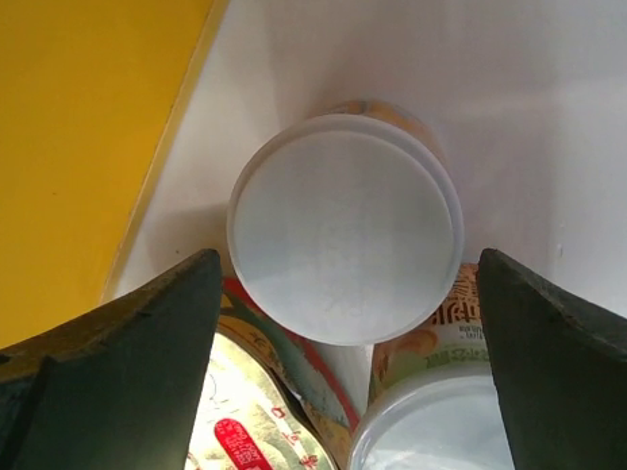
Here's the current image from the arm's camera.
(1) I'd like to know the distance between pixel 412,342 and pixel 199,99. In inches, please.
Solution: 5.0
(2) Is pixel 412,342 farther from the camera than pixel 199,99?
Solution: Nope.
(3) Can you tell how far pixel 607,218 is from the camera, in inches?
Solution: 7.8
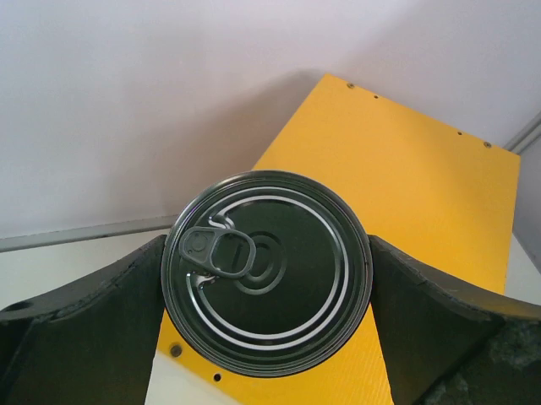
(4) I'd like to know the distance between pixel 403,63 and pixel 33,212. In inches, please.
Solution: 25.3
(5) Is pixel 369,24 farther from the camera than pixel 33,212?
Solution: Nope.
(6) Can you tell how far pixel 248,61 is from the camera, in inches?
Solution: 16.1
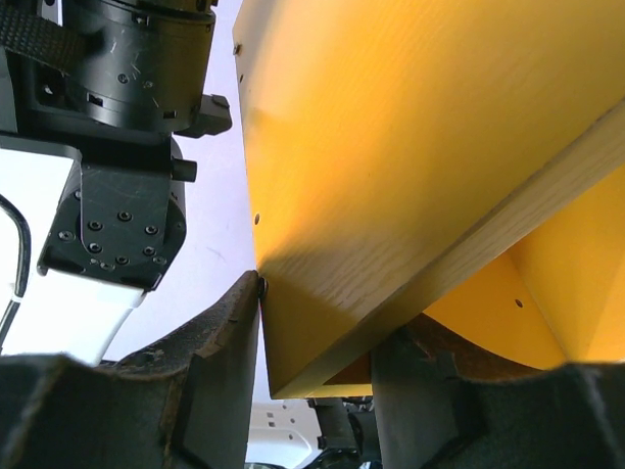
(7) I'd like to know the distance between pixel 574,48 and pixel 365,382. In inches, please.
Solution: 3.8
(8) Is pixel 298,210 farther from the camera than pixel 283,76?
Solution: Nope.
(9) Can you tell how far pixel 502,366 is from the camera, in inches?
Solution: 2.7
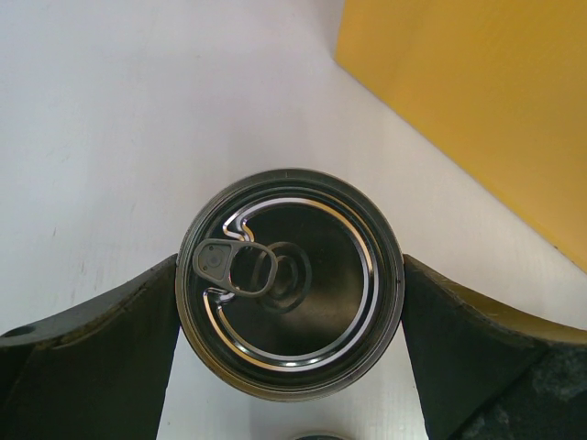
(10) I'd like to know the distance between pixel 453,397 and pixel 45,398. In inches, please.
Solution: 3.7
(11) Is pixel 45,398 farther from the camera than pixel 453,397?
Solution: Nope.
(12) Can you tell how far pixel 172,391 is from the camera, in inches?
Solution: 9.0
